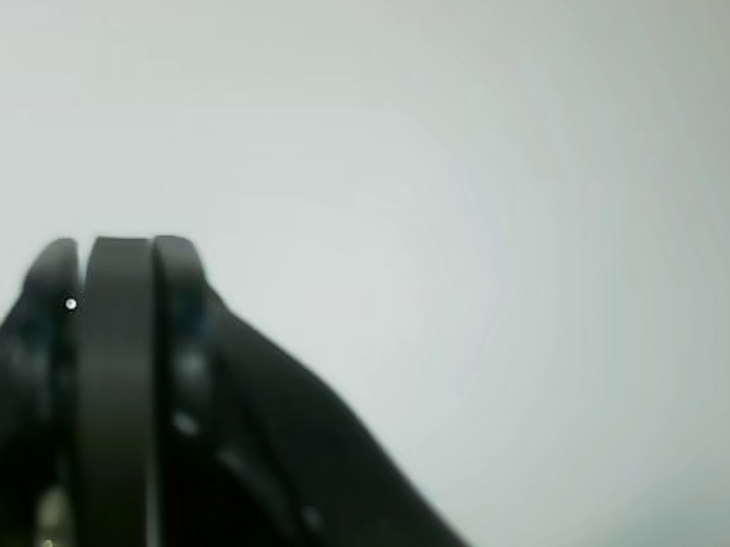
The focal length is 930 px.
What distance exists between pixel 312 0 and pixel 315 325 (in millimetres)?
75

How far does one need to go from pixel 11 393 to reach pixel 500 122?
0.15 meters

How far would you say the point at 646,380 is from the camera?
0.21 meters

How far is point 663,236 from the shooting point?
21.6cm

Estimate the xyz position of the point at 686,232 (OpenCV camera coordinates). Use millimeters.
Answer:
(67, -8, 217)

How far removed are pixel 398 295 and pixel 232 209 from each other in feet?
0.13

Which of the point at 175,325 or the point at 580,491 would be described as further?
the point at 580,491

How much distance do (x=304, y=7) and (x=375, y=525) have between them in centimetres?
16.6

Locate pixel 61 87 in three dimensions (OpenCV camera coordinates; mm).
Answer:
(-68, -42, 203)

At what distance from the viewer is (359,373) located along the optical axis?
0.650ft

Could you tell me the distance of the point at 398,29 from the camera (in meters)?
0.22

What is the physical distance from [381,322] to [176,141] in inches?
2.35

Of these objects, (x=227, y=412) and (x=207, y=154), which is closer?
(x=227, y=412)

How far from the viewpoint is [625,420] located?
205 mm

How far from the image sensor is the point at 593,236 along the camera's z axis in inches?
8.42

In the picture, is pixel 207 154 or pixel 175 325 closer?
pixel 175 325

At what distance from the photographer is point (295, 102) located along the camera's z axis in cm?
21.1

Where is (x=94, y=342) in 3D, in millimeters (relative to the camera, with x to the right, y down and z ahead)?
(-26, 7, 87)

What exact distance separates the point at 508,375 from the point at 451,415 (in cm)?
1.5

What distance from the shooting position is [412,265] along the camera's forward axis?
0.21 metres

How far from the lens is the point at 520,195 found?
0.701ft
